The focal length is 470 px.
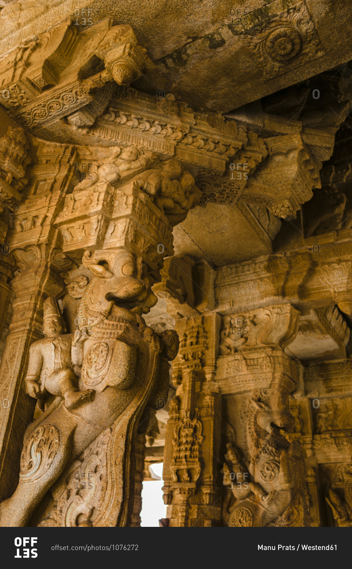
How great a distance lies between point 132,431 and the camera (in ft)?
9.41

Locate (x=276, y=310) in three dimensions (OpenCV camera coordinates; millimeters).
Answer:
(1245, 326, 5895)

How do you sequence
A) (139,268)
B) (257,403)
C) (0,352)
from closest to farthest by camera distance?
(139,268), (257,403), (0,352)

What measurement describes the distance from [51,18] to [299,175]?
2475 millimetres

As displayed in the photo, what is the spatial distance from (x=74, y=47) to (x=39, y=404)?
2636 mm

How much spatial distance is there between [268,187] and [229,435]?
2.88m

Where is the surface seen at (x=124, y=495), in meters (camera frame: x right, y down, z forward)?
(-0.29, 1.18, 2.64)

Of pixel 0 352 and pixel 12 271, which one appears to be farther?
pixel 0 352

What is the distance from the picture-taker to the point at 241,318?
6.17m

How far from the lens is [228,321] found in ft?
20.7

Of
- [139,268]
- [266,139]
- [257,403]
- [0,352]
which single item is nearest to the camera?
[139,268]

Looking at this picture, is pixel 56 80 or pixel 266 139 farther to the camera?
pixel 266 139

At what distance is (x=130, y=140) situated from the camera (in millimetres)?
3803

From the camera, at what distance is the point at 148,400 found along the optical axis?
300 cm

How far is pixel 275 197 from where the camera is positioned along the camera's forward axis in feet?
14.6

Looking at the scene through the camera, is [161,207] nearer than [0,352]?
Yes

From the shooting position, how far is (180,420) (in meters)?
5.58

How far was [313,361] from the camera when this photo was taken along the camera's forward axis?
877 cm

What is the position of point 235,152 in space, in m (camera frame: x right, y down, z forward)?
(0.51, -1.15, 4.11)

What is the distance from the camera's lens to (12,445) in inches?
116

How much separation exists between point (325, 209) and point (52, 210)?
3996 mm

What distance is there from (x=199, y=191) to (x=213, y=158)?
306mm

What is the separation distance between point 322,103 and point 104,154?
2.40 meters
